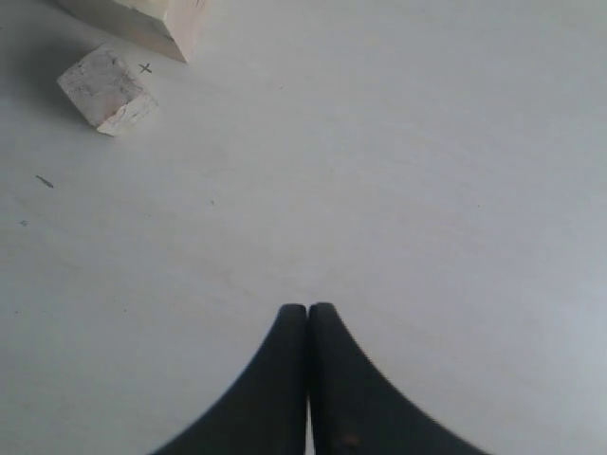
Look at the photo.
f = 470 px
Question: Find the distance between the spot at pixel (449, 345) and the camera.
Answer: The spot at pixel (449, 345) sits about 0.354m away.

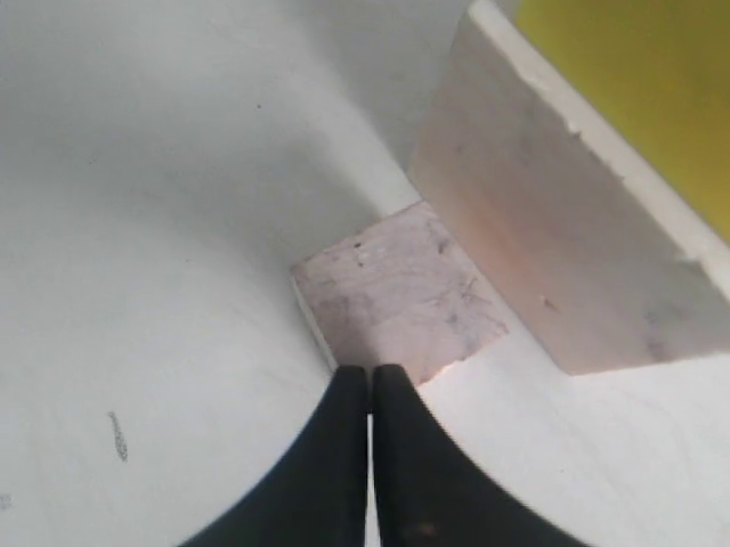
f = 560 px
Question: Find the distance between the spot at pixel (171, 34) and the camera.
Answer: The spot at pixel (171, 34) sits about 0.195m away.

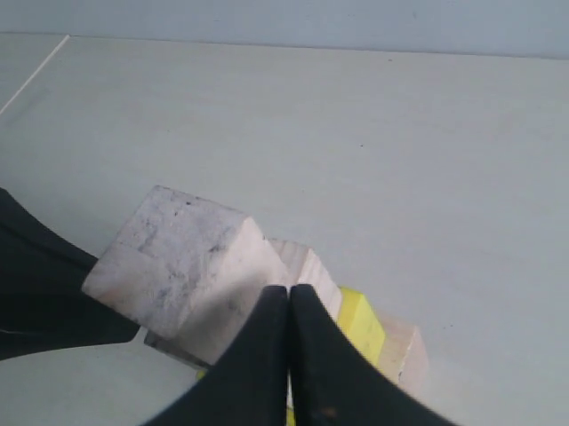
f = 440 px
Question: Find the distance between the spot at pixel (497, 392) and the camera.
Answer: The spot at pixel (497, 392) sits about 0.272m away.

